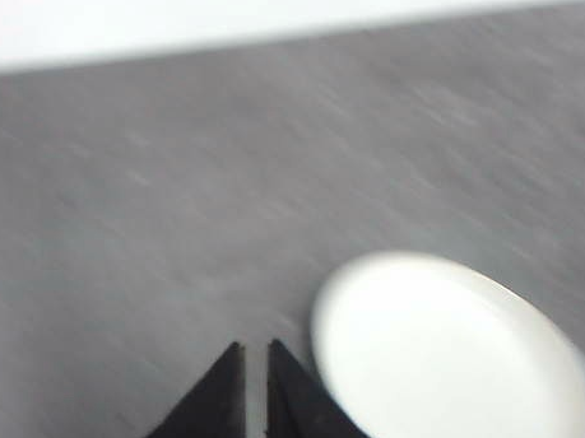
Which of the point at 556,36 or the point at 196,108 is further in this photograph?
the point at 556,36

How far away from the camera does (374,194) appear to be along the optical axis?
62.6cm

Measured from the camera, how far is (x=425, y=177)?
2.157ft

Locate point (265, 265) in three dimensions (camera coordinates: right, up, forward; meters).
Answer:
(-0.025, -0.043, 0.529)

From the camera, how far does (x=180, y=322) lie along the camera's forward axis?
47.1 centimetres

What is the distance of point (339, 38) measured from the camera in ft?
2.947

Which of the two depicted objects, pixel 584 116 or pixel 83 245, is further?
pixel 584 116

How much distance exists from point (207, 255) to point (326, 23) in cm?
52.6

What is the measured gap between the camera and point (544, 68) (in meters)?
0.886

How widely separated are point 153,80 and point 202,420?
28.37 inches

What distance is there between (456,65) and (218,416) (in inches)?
33.75

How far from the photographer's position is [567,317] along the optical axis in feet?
1.705

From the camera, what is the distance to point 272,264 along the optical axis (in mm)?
531

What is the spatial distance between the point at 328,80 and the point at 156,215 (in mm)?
352

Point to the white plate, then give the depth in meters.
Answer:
(464, 386), 0.449 meters

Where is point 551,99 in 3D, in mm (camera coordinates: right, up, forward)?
(352, 163, 818)

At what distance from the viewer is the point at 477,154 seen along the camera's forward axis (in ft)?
2.301

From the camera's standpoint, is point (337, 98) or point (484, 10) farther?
point (484, 10)
